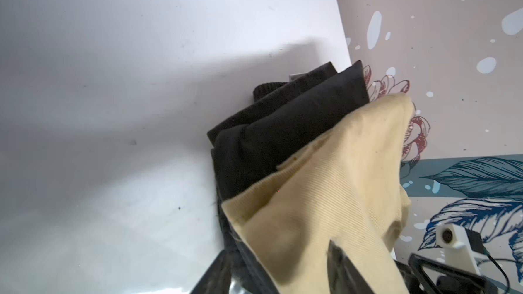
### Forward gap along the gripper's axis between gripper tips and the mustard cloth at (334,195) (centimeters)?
Around 3.0 centimeters to go.

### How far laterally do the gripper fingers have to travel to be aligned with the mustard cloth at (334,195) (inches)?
1.3 inches to the right.

